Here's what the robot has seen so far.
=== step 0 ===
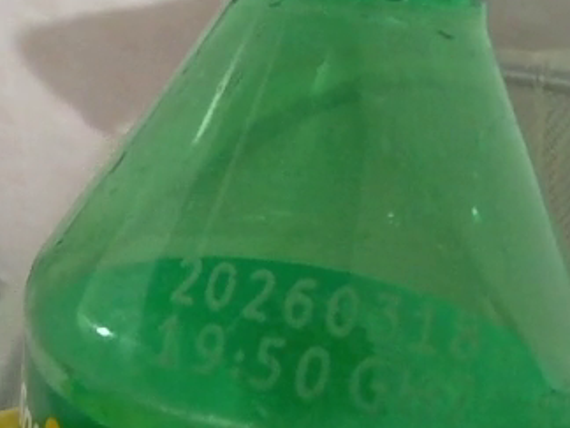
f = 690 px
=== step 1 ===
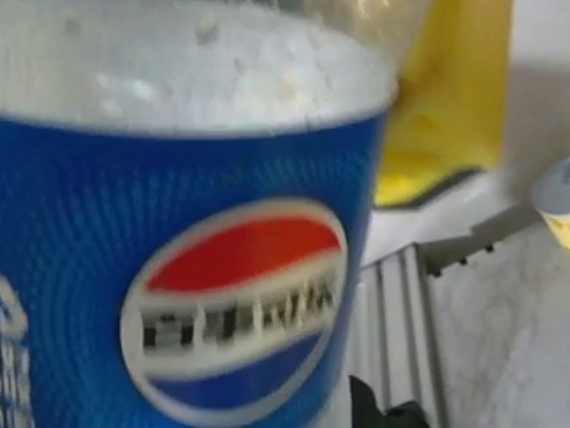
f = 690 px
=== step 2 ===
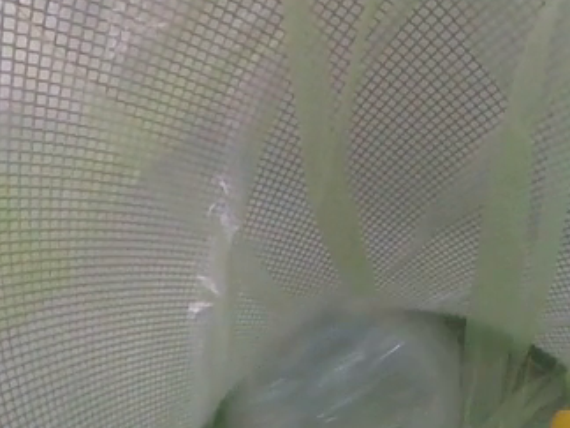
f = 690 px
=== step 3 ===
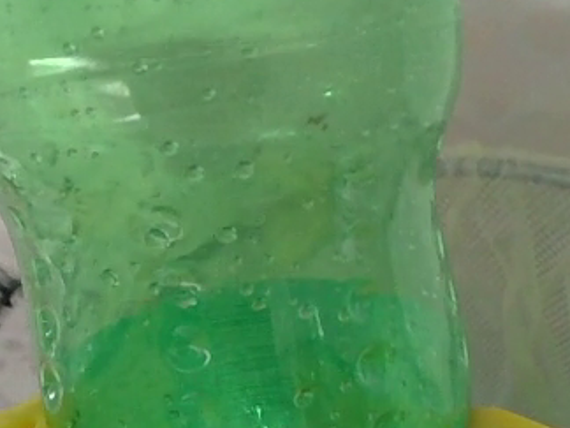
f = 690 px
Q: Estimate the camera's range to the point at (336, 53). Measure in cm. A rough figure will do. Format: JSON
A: {"value_cm": 7}
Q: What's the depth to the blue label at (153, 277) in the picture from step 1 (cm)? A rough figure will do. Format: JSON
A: {"value_cm": 6}
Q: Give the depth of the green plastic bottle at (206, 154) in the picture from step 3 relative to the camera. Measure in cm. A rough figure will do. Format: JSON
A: {"value_cm": 7}
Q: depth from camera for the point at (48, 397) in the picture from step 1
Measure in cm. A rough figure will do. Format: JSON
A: {"value_cm": 7}
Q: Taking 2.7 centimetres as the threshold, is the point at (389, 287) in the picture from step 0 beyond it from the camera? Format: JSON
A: {"value": true}
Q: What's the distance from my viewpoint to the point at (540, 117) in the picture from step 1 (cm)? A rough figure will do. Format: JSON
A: {"value_cm": 66}
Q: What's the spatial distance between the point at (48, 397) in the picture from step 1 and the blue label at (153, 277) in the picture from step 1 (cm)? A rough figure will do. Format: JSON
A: {"value_cm": 2}
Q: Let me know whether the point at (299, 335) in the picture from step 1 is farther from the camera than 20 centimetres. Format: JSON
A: {"value": false}
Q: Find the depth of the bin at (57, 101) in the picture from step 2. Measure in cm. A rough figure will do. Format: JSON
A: {"value_cm": 17}
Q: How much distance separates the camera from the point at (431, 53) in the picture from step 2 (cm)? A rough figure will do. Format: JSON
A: {"value_cm": 18}
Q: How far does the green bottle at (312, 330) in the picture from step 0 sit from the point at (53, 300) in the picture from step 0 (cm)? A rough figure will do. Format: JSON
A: {"value_cm": 3}
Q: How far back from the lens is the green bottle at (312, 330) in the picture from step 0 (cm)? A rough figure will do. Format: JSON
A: {"value_cm": 6}
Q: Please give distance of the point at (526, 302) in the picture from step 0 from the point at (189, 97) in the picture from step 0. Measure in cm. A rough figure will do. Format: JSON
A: {"value_cm": 4}
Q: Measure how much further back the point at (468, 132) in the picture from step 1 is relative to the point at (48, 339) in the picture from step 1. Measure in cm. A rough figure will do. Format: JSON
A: {"value_cm": 2}
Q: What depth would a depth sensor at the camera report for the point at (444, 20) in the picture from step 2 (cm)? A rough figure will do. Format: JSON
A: {"value_cm": 17}
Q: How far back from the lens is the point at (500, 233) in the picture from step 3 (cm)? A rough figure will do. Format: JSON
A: {"value_cm": 27}
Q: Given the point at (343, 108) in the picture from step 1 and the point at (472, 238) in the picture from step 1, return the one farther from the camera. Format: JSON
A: {"value": "point at (472, 238) in the picture from step 1"}
